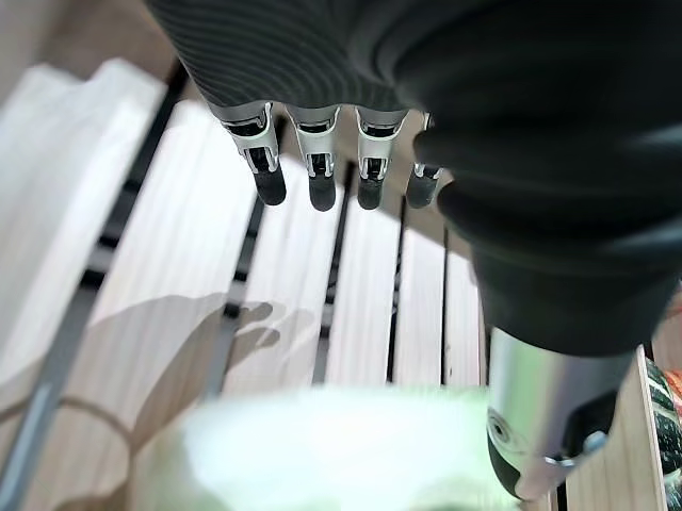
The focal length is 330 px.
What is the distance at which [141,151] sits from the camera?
19.6 cm

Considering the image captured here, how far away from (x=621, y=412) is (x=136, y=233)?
1.225 ft

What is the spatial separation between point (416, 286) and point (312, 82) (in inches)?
10.22

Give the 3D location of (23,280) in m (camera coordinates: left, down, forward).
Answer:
(0.146, 0.003, 0.150)

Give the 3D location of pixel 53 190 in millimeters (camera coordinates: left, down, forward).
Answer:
(145, -42, 164)

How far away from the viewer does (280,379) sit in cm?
21.5

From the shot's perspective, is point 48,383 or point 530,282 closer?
point 530,282

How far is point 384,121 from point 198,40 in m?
0.073

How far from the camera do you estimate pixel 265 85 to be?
8.0 cm

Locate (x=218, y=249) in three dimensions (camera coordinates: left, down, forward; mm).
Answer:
(82, -16, 212)

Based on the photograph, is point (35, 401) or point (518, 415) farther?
point (35, 401)

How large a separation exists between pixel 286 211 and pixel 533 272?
21.5cm

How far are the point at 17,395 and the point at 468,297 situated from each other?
35.4cm

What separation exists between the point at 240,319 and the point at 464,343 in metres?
0.234

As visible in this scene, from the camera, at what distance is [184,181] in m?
0.209

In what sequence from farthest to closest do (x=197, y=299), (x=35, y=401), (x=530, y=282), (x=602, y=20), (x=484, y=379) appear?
1. (x=484, y=379)
2. (x=197, y=299)
3. (x=35, y=401)
4. (x=530, y=282)
5. (x=602, y=20)

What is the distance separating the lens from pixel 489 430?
0.087m

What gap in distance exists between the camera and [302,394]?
22.1 cm

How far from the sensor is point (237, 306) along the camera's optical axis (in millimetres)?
210

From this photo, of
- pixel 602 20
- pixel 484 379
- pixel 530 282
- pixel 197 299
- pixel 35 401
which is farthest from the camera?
pixel 484 379

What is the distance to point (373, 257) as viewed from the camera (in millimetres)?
294

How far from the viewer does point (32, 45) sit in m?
0.158
